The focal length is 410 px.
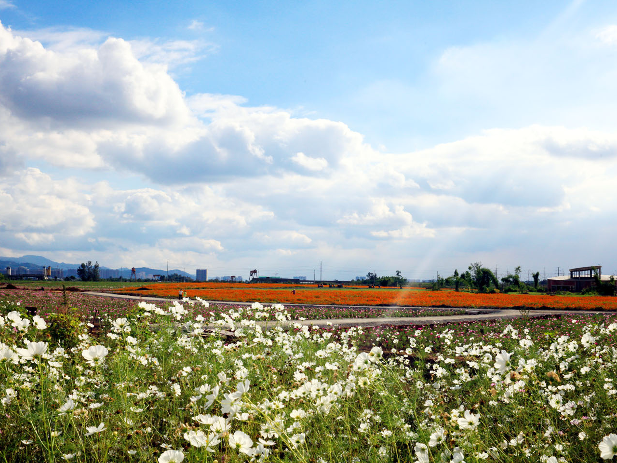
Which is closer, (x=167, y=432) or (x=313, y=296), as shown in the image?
(x=167, y=432)

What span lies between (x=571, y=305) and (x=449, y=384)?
18355 millimetres

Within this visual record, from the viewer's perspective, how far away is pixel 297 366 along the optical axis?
392 cm

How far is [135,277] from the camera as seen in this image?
62867 mm

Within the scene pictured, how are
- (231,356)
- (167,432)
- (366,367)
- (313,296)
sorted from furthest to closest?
(313,296) > (231,356) > (167,432) > (366,367)

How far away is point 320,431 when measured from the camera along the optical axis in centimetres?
310

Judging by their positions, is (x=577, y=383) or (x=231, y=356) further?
(x=231, y=356)

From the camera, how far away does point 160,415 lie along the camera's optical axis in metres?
3.73

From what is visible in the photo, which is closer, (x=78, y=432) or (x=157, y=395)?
(x=78, y=432)

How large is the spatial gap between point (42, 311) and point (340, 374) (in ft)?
30.8

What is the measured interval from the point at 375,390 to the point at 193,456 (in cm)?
120

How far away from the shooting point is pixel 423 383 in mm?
4737

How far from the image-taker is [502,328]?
32.4 ft

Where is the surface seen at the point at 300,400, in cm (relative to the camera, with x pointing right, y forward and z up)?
(-6, 273, -112)

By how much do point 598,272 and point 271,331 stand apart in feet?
188

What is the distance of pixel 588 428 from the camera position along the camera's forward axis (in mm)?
3113

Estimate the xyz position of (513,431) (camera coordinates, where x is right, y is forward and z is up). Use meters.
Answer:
(1.68, 3.37, -1.65)

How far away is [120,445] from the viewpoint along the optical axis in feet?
9.04

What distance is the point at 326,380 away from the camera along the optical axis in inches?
159

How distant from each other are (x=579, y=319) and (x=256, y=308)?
37.5 ft

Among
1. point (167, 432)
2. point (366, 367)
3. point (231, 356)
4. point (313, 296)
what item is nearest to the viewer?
point (366, 367)

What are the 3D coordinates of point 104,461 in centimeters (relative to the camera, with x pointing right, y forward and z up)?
(-111, 223, -125)

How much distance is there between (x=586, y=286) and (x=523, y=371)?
6181cm
